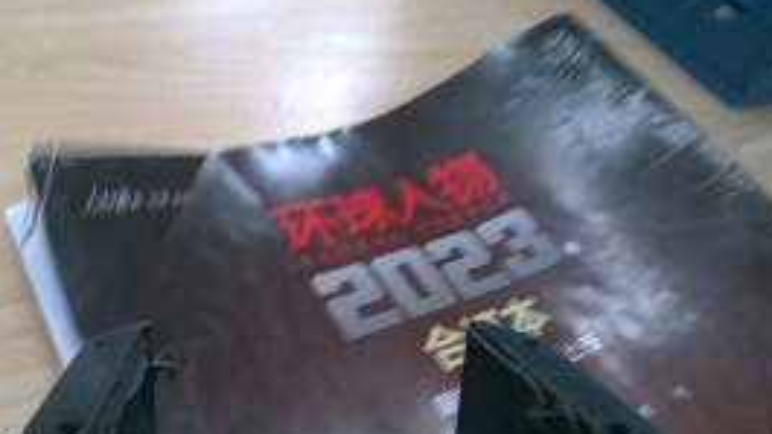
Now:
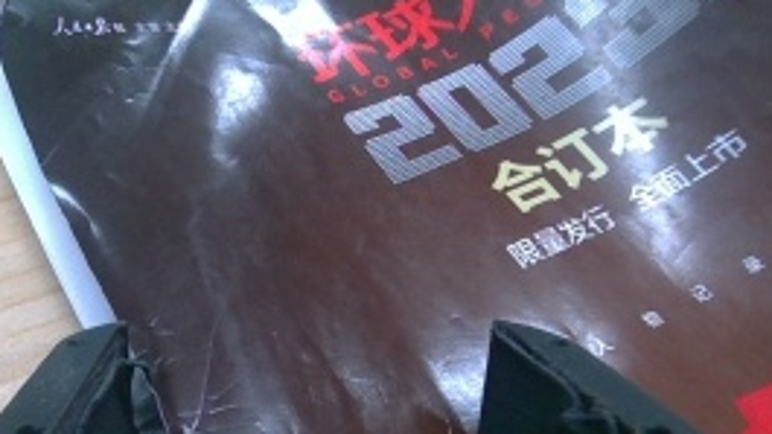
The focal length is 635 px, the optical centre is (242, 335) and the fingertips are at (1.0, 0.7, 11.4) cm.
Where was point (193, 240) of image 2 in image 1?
[188, 386]
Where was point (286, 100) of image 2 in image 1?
[267, 261]
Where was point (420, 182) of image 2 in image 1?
[370, 339]
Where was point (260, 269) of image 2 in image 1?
[237, 411]
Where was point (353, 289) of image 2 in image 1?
[311, 429]
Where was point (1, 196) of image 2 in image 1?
[34, 327]
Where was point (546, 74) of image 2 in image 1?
[466, 267]
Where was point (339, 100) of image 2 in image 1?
[309, 264]
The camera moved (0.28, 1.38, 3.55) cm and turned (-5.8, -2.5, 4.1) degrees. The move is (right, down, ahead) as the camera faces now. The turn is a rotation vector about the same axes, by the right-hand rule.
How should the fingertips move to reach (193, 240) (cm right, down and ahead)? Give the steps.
Same point in image 1: (188, 386)
Lens distortion: small
Without the rotation = (188, 386) rotated by (5.8, 2.5, -4.1) degrees = (217, 324)
Parallax in y = 324 - 240 = 84 px
Pixels from centre = 324 - 335 = -11 px
Depth = (focal length * move down - pixels from centre * move ahead) / parallax = (635 * 1.38 - (-11) * 3.55) / 84 = (876.3 - (-39.05)) / 84 = 915.35 / 84 = 10.9 cm
Right of the camera = (x - centre x) * depth / focal length = (193 - 242) * 10.9 / 635 = -0.8 cm
Down from the camera = (y - centre y) * depth / focal length = (240 - 335) * 10.9 / 635 = -1.6 cm
Offset = (right, down, depth) - fingertips = (-0.8, -1.6, 10.9) - (1.0, 0.7, 11.4) = (-1.8, -2.3, -0.5) cm
Between the fingers? no
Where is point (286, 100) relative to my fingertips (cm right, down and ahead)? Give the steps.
Same point in image 1: (267, 261)
Lens distortion: small
Without the rotation = (267, 261) rotated by (5.8, 2.5, -4.1) degrees = (288, 192)
Parallax in y = 192 - 100 = 92 px
Pixels from centre = 192 - 335 = -143 px
Depth = (focal length * move down - pixels from centre * move ahead) / parallax = (635 * 1.38 - (-143) * 3.55) / 92 = (876.3 - (-507.65)) / 92 = 1383.95 / 92 = 15.0 cm
Right of the camera = (x - centre x) * depth / focal length = (286 - 242) * 15.0 / 635 = 1.0 cm
Down from the camera = (y - centre y) * depth / focal length = (100 - 335) * 15.0 / 635 = -5.6 cm
Offset = (right, down, depth) - fingertips = (1.0, -5.6, 15.0) - (1.0, 0.7, 11.4) = (0.0, -6.3, 3.6) cm
Between the fingers? no
